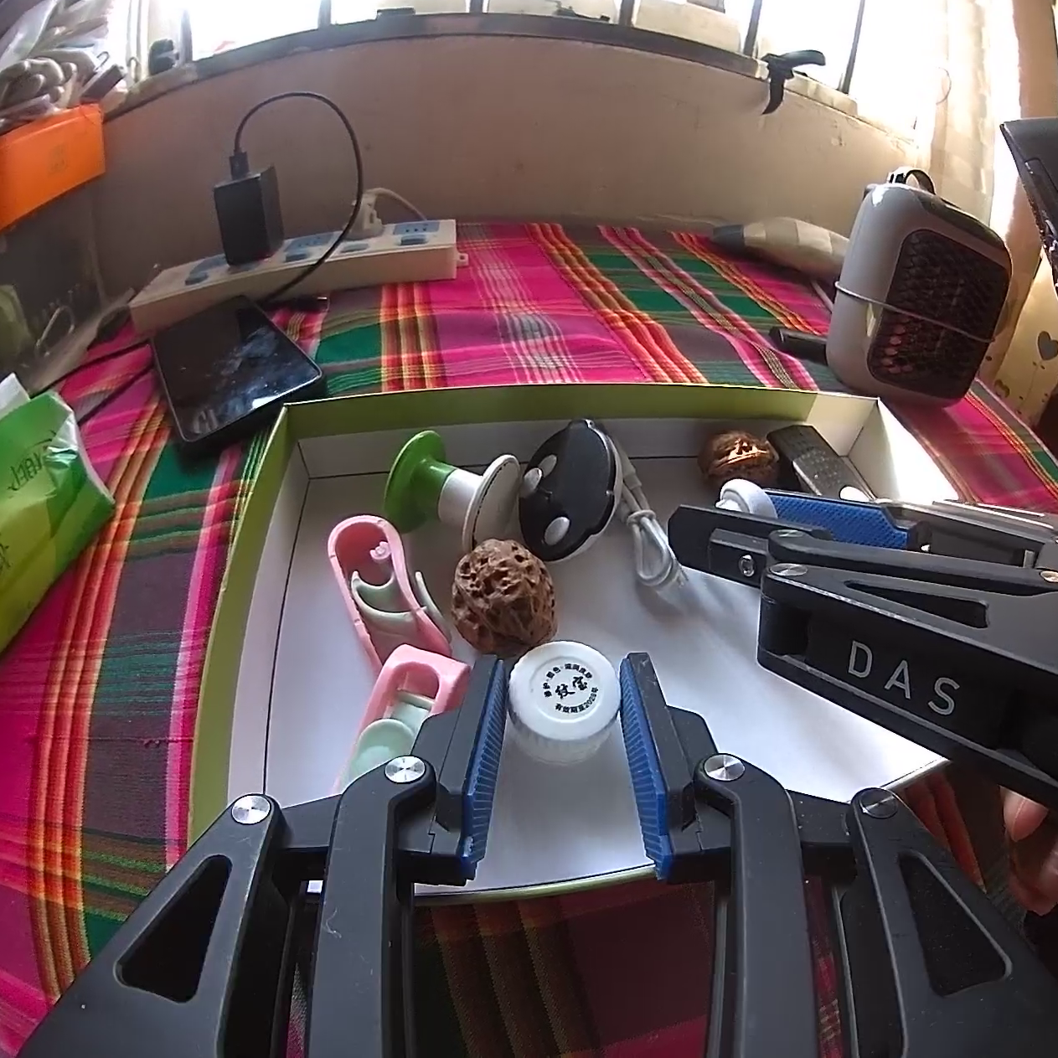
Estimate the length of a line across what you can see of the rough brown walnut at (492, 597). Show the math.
Physical span ≈ 2.7 cm
Opposite edges: (451, 597), (554, 597)
Span in pixels = 554 - 451 = 103 px
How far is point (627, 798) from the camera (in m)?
0.118
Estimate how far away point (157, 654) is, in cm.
12.7
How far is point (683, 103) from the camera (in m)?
0.366
